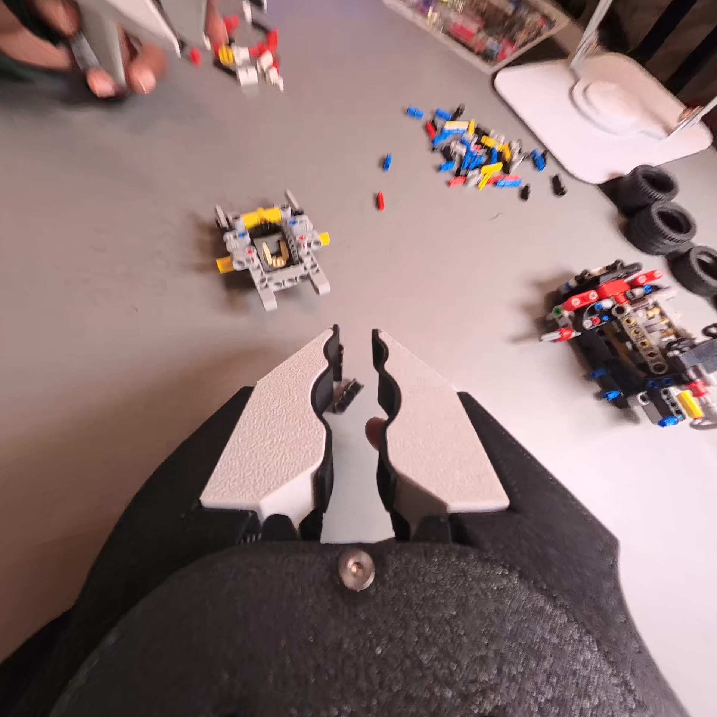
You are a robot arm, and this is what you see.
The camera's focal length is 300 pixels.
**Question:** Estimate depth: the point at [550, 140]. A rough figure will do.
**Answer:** The camera is 30 cm from the point at [550, 140].

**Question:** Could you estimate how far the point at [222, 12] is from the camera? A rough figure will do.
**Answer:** Approximately 30 cm.

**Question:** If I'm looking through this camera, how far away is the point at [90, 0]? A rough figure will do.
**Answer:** Roughly 14 cm.

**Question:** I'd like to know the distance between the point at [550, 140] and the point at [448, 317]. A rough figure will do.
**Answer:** Just about 24 cm.

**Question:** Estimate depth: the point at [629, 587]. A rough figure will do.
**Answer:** 17 cm from the camera.

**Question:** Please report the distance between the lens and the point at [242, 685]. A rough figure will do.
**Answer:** 4 cm.

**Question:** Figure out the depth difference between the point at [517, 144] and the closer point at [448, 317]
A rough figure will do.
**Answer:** About 7 cm further away.

